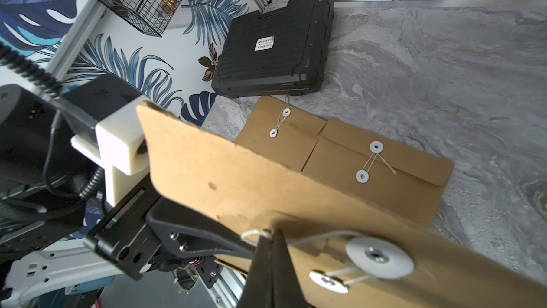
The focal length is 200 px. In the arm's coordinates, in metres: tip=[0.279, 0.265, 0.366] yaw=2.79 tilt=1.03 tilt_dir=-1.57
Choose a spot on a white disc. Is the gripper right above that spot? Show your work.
White disc: at (333, 284)
Where the gripper would land: (369, 238)
Gap right in the picture ~ 0.010 m, ignoring height (the point only appears left of the landing spot because of the viewpoint)
Gap up in the picture ~ -0.023 m
Picture right, in the arm's axes = (cos(yaw), sin(yaw)) = (cos(2.79), sin(2.79)) = (-0.939, 0.344)
Picture up, in the arm's axes = (-sin(yaw), cos(yaw)) = (-0.344, -0.939)
Move = gap right * picture right + gap up * picture up = 0.010 * (-0.939, 0.344) + (-0.023) * (-0.344, -0.939) = (-0.001, 0.025) m
New position = tip + move = (0.279, 0.265) + (-0.001, 0.025) = (0.278, 0.290) m
Length of the move = sqrt((-0.001)**2 + 0.025**2) = 0.025 m
Lined up (within 0.02 m)? 0.025 >= 0.02, so no
